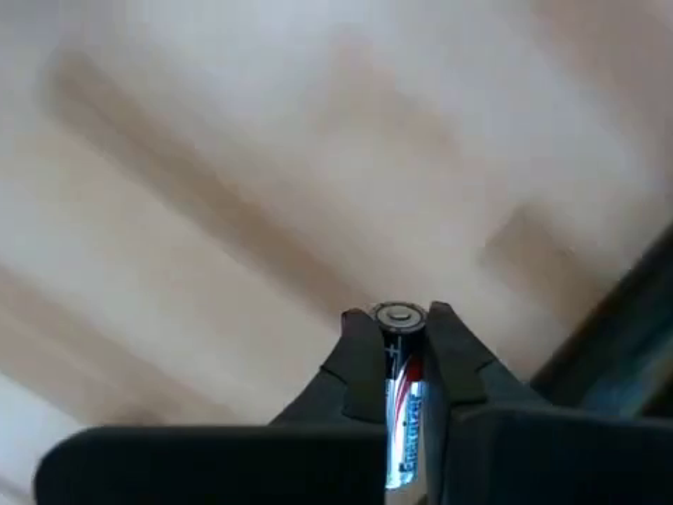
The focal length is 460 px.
**Question:** How much depth separates point (370, 404) from point (396, 80)?
(A) 9 cm (B) 16 cm
**Answer:** A

**Question:** What's the distance from my viewpoint to point (3, 443)?
(A) 9 cm (B) 17 cm
**Answer:** B

**Question:** For this image, determine the depth of point (208, 132).
(A) 34 cm (B) 15 cm
**Answer:** B

